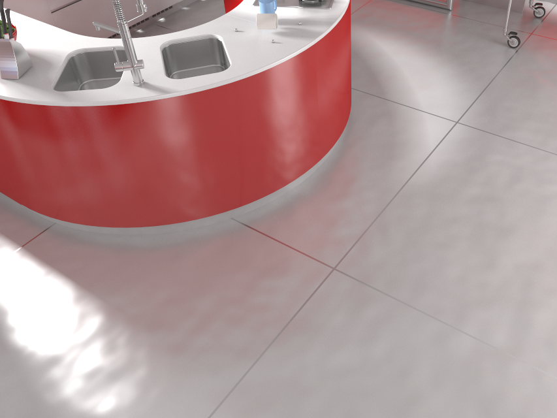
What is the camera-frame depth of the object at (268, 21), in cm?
301.2
